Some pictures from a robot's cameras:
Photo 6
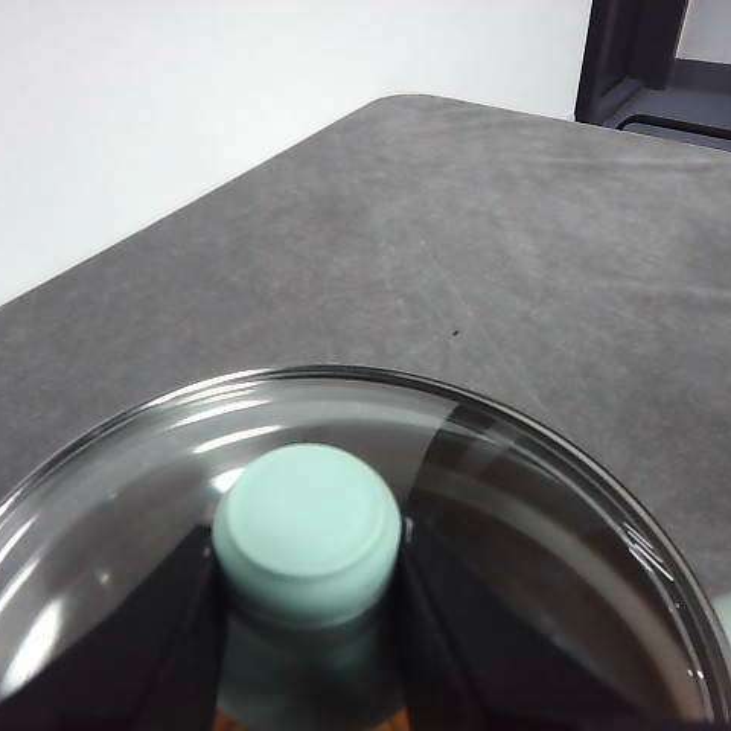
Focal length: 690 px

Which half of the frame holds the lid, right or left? right
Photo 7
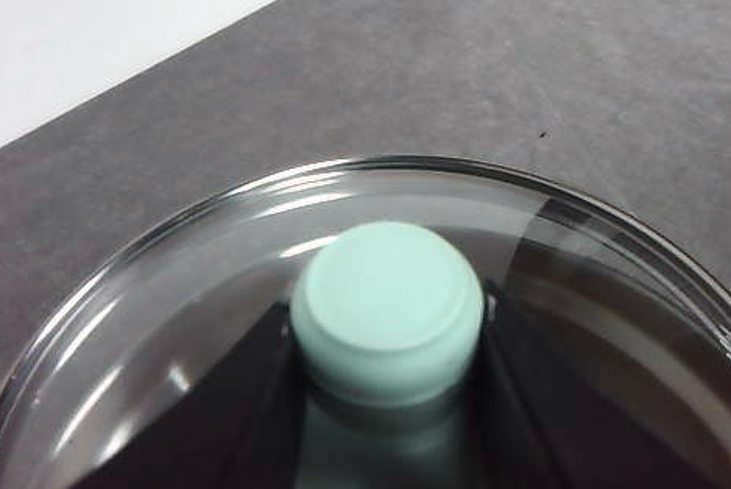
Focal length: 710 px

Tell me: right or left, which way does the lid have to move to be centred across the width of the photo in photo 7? left
